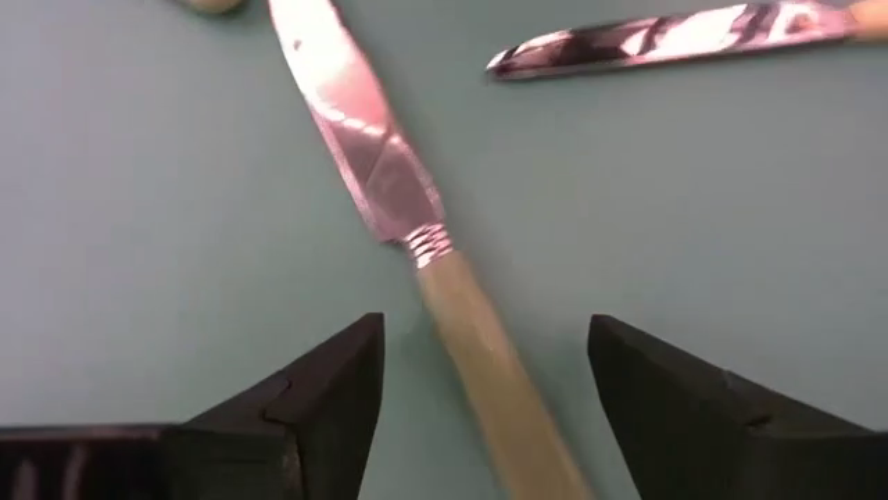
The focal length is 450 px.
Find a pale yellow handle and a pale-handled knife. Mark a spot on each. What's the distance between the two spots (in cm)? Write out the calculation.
Pale yellow handle: pixel (541, 477), depth ≈ 10.4 cm
Pale-handled knife: pixel (386, 178), depth ≈ 11.8 cm
Difference across the image ≈ 8.1 cm
Depth difference = 11.8 − 10.4 = 1.4 cm
Total distance = √(difference across the image² + depth difference²) = √(8.1² + 1.4²) = 8.2 cm
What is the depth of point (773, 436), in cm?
5.5
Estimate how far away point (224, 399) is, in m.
0.108
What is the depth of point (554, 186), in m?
0.120
